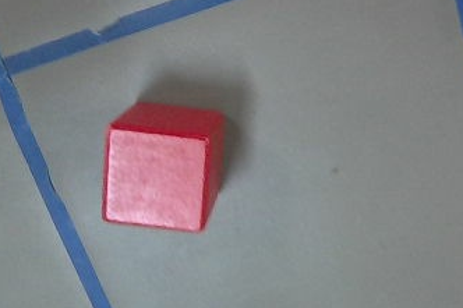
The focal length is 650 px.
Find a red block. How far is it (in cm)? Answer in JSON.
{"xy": [163, 147], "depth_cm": 30.1}
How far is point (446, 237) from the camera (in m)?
0.368
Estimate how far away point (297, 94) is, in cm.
34.7
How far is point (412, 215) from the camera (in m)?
0.364
